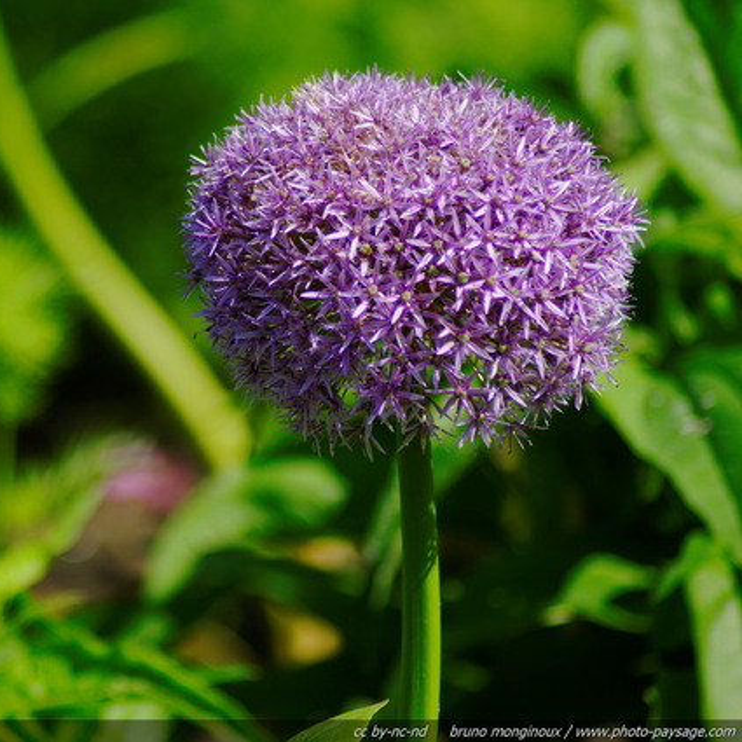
<question>If I'm looking through this camera, how far away is the flower stem at [418, 587]? (Unit: cm) Digits only.</question>
<answer>42.9</answer>
<question>What's the minimum gripper opening that fits around the flower stem at [418, 587]? (Unit: cm) Digits only.</question>
<answer>0.9</answer>
